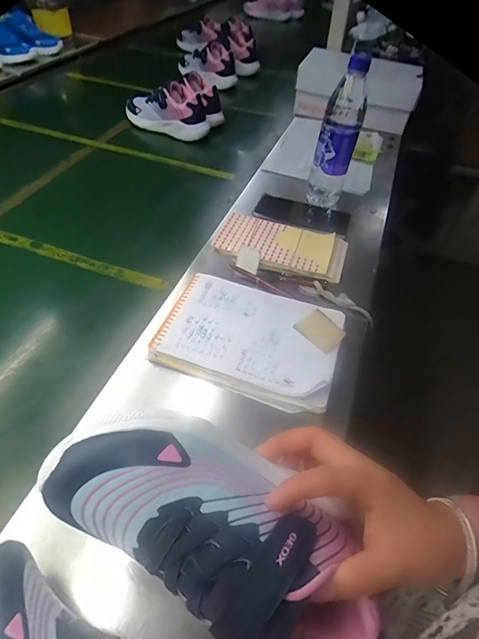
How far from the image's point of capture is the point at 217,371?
439 mm

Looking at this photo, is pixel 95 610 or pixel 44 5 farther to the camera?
pixel 44 5

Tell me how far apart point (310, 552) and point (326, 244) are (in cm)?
46.4

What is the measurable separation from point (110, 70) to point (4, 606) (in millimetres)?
1311

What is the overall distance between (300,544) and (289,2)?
6.175 ft

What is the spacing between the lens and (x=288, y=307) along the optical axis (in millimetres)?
513

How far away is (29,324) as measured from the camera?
20.46 inches

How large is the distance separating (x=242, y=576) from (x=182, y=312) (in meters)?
0.330

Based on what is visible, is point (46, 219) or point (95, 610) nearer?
point (95, 610)

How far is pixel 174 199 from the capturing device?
80.1 centimetres

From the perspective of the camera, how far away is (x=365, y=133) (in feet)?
2.730

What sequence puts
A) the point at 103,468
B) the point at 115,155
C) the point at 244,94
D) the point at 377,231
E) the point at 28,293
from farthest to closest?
1. the point at 244,94
2. the point at 115,155
3. the point at 377,231
4. the point at 28,293
5. the point at 103,468

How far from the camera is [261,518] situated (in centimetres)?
22.8

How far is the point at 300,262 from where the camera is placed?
574mm

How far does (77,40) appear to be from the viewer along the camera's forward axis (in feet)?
4.098

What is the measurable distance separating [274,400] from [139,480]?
22.6 cm

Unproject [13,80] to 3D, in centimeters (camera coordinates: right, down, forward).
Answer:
(-58.0, -61.4, 100.1)

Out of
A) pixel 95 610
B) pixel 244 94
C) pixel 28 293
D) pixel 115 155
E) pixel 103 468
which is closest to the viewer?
pixel 103 468

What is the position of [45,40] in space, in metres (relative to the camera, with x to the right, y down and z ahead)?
(-0.551, -0.792, 1.106)

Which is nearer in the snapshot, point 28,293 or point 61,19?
point 28,293

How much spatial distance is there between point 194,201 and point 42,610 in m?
0.680

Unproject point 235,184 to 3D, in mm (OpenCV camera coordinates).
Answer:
(-8, -268, 777)

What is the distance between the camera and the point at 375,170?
785 mm
